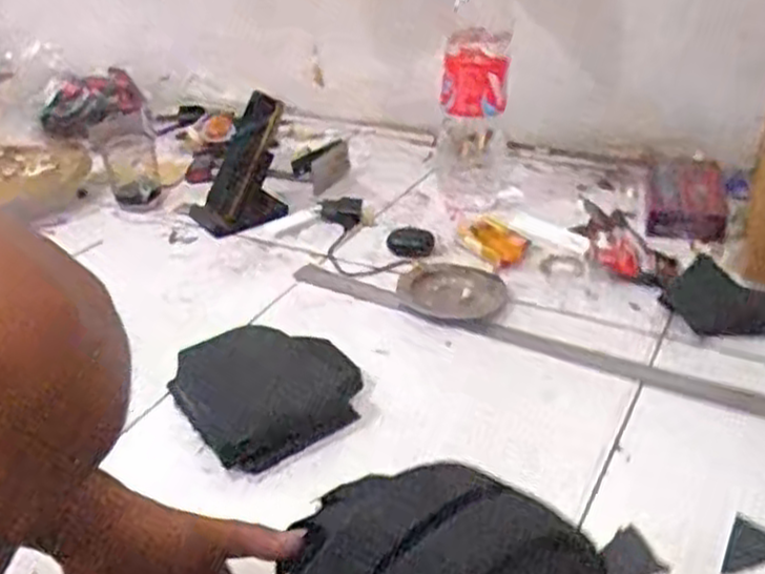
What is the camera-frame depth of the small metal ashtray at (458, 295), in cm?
88.9
